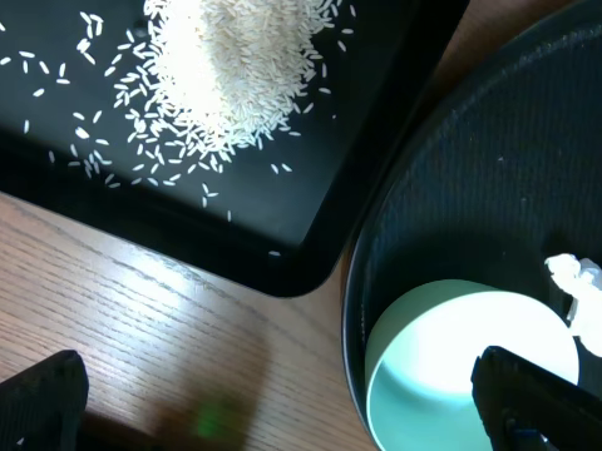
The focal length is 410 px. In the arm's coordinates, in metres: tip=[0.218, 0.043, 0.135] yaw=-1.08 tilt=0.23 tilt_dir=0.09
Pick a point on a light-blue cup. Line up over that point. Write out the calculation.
Light-blue cup: at (455, 317)
Going straight down, the gripper lands at: (257, 222)
Offset right in the picture ≈ 0.123 m
Offset up in the picture ≈ -0.060 m
Picture right, in the arm's axes = (cos(yaw), sin(yaw)) = (cos(-1.08), sin(-1.08)) = (0.471, -0.882)
Picture up, in the arm's axes = (-sin(yaw), cos(yaw)) = (0.882, 0.471)
Move = offset right * picture right + offset up * picture up = 0.123 * (0.471, -0.882) + (-0.060) * (0.882, 0.471) = (0.005, -0.137) m
Goal = tip + move = (0.218, 0.043) + (0.005, -0.137) = (0.223, -0.094) m
Length of the move = sqrt(0.005^2 + (-0.137)^2) = 0.137 m
Lined up before moving (within 0.02 m)? 0.137 >= 0.02, so no
